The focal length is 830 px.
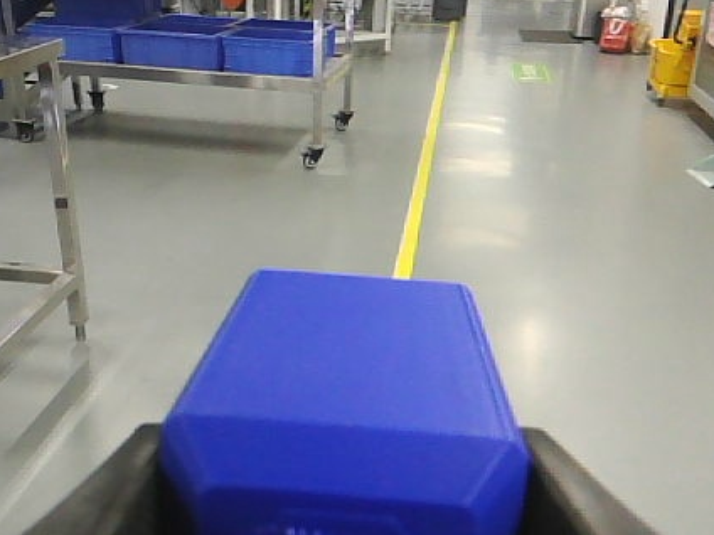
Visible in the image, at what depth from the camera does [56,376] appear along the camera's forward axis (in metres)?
2.035

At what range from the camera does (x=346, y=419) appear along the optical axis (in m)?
0.124

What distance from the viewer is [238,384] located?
0.121 meters

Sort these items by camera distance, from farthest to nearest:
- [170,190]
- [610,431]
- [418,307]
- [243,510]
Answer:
[170,190] > [610,431] > [418,307] > [243,510]

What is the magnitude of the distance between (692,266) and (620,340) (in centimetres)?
67.1

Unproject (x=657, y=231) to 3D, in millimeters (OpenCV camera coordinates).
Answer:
(1119, -134, 3137)

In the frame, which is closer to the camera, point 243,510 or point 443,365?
point 243,510

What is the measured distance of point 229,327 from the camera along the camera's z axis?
0.147m

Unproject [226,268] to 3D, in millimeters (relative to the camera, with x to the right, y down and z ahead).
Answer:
(-419, 3, 2680)

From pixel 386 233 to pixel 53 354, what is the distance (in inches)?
51.09

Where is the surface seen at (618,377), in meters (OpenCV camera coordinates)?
(0.666, 0.282, 2.134)

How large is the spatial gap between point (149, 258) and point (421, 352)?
2684mm

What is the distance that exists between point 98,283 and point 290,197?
101.3 centimetres

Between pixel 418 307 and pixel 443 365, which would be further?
pixel 418 307

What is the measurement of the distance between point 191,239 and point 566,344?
1.331 m

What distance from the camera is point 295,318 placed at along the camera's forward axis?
153 millimetres

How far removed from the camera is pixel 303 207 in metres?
3.223

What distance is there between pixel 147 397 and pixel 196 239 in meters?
1.014

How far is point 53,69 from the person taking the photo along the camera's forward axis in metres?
1.928

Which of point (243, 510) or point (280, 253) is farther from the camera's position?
point (280, 253)

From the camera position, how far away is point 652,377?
214.1 cm

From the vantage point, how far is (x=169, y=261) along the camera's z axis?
2704 mm

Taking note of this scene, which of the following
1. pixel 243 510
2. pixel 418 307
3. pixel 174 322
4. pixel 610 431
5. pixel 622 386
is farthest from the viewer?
pixel 174 322
